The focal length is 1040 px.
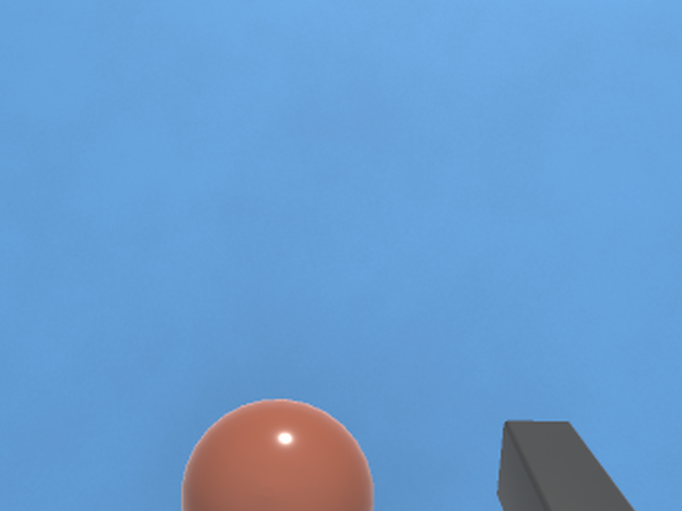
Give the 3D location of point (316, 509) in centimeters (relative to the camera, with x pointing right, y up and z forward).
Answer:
(-0.5, -5.2, 20.9)

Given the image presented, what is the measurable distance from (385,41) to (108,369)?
0.371 ft

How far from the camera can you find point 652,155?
0.887ft

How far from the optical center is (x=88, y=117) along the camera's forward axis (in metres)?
0.277

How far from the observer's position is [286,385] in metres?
0.257

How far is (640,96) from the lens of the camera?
275 millimetres

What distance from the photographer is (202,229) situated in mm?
268

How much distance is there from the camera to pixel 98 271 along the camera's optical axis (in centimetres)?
26.6

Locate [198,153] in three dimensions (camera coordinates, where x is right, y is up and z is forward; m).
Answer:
(-0.038, 0.027, 0.274)

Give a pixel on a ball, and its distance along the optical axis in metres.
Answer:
(277, 497), 0.208 metres

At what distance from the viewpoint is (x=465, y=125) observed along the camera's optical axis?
10.78 inches

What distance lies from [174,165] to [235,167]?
0.054 ft

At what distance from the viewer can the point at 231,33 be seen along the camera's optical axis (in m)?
0.283
